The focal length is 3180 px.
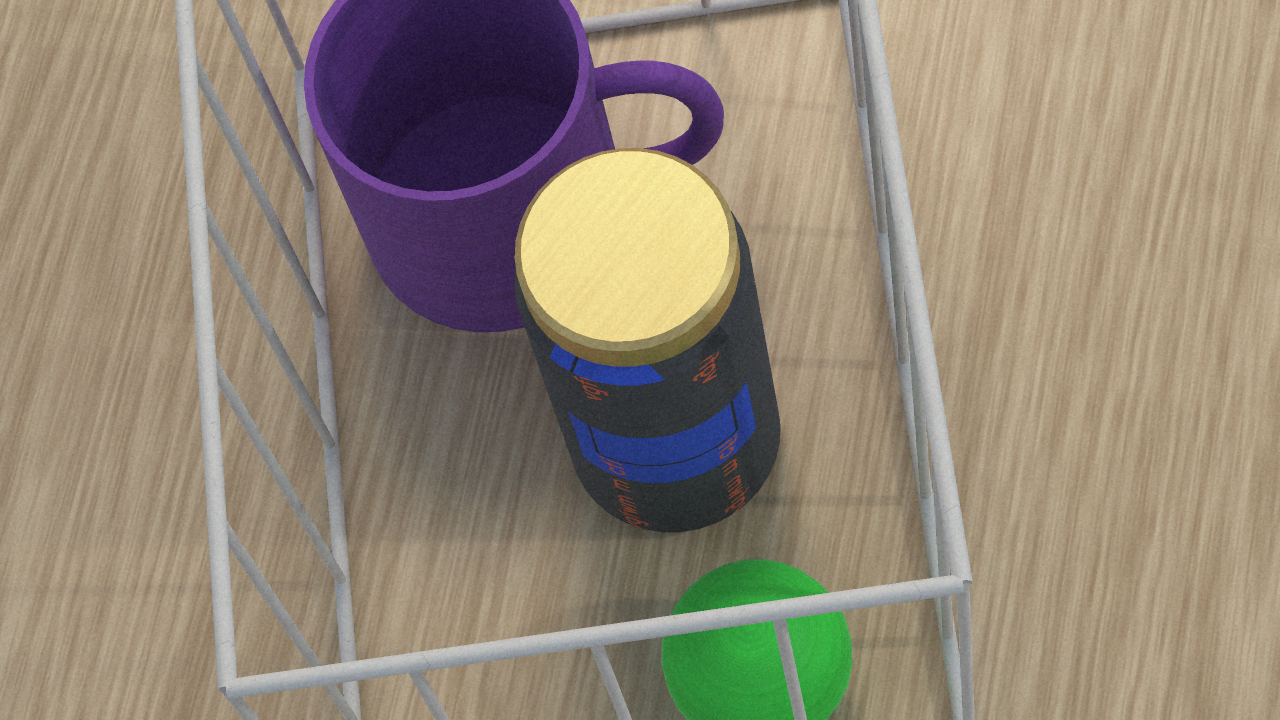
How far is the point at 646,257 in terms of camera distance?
868 mm

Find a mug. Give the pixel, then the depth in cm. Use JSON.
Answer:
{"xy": [467, 129], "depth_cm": 105.1}

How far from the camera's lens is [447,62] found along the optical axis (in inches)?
40.51

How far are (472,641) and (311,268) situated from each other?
139mm

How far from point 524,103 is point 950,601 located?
236 mm

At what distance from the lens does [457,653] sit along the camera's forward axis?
78.5cm

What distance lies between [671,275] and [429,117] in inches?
8.35

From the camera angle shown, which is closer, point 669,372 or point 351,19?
point 669,372

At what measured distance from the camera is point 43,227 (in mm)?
1058

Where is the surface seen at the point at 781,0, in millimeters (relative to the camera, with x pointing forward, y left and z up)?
(1057, -47, 120)

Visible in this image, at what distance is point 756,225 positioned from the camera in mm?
1030

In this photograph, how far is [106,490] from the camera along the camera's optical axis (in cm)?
101.8

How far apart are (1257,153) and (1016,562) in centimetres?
15.9

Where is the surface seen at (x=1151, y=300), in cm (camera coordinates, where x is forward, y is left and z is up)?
(100.5, -16.2, 1.9)

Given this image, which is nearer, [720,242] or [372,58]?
[720,242]

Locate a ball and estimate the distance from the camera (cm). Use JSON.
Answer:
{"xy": [751, 653], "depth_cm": 91.5}

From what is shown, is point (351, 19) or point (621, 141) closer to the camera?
point (351, 19)

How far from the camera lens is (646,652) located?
978 mm

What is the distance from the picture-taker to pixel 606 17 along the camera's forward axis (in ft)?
3.48
